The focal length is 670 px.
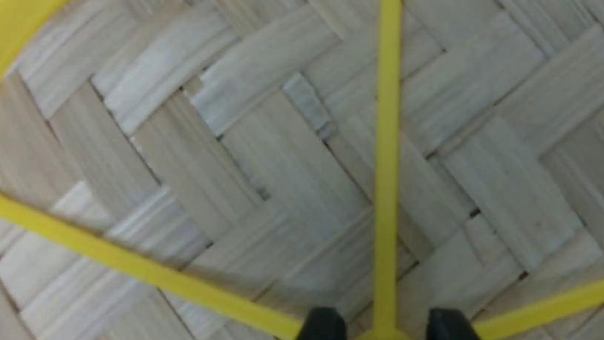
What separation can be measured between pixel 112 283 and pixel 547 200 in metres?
0.094

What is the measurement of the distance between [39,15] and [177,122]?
0.040 meters

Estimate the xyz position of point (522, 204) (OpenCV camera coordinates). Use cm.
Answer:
(4.7, 0.7, 14.0)

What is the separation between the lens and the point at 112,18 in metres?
0.157

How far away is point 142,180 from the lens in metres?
0.149

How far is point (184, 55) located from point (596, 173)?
0.094 metres

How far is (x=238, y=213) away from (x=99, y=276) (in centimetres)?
3.3

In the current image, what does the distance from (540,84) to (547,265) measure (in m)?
0.040

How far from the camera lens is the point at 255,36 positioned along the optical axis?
0.497 ft

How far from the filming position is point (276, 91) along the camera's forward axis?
149mm

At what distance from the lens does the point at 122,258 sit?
0.146 meters

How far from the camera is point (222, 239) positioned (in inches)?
5.70

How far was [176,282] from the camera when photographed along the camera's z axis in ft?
0.469

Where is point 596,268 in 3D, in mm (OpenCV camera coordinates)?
(62, 21, 135)

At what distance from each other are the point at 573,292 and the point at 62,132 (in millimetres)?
115

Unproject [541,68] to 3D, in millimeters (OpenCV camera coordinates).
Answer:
(53, -23, 145)

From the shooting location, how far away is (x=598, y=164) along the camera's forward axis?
14.0 cm

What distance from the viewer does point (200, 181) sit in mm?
147
